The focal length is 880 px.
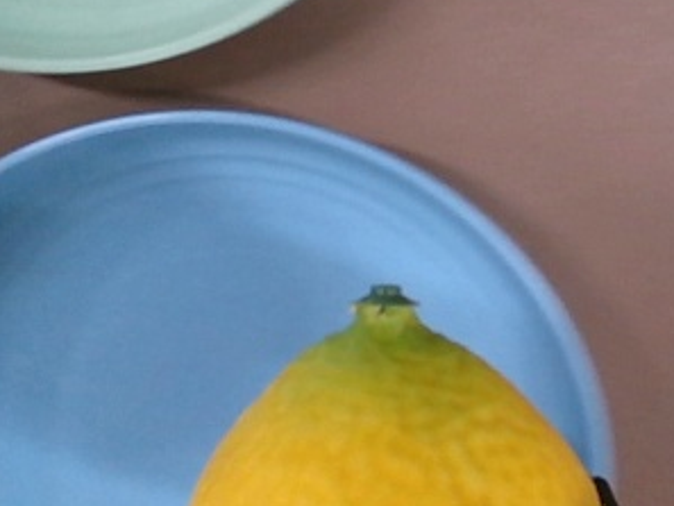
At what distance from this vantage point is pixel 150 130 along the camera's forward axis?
0.214m

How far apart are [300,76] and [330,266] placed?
0.050 meters

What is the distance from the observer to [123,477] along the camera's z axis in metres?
0.255

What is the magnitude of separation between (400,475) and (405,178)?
0.116 meters

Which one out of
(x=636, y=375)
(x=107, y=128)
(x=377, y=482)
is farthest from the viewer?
(x=636, y=375)

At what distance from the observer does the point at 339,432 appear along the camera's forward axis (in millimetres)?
113

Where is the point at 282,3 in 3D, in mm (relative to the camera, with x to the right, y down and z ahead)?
(-12, -56, 196)

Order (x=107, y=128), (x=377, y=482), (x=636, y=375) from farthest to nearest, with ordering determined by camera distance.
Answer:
(x=636, y=375)
(x=107, y=128)
(x=377, y=482)

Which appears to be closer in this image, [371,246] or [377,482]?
[377,482]

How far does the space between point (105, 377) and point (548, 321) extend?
11.8 centimetres

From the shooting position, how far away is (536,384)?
226 millimetres

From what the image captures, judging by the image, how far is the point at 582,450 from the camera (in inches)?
8.65

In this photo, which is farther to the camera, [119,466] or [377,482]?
[119,466]

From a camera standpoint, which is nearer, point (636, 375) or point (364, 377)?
point (364, 377)

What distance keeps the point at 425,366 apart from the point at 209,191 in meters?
0.116

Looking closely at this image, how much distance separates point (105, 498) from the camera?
25.7 cm

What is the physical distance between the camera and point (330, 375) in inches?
4.86

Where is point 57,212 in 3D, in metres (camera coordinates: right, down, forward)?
(-0.068, -0.011, 0.229)

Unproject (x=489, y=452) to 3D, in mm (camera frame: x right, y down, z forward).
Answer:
(20, 25, 112)

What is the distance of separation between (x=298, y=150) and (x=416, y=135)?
3.2 centimetres

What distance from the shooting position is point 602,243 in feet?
0.750

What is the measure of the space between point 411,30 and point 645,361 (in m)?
0.110

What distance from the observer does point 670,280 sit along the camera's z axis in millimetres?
229
